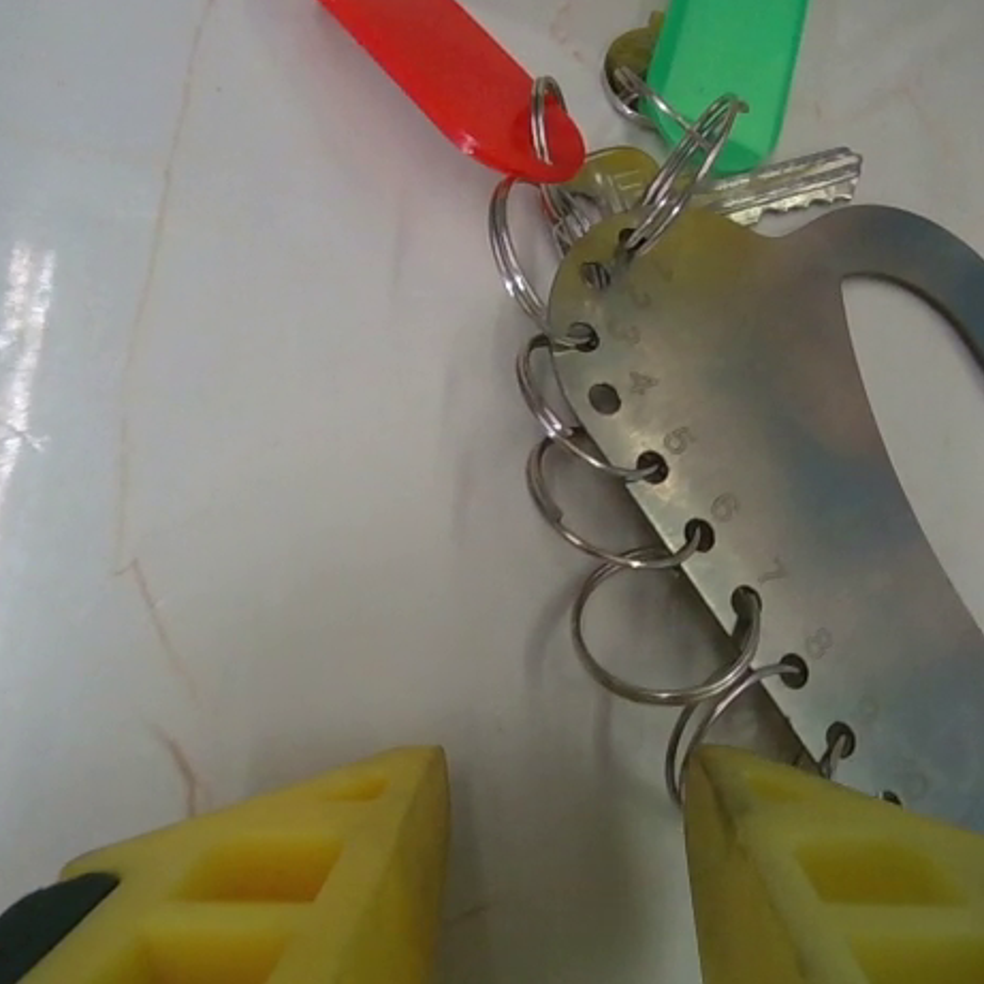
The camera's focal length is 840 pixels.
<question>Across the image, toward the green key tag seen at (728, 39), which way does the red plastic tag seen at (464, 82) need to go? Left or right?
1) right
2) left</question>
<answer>1)</answer>
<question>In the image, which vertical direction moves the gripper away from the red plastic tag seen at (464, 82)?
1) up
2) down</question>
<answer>2)</answer>
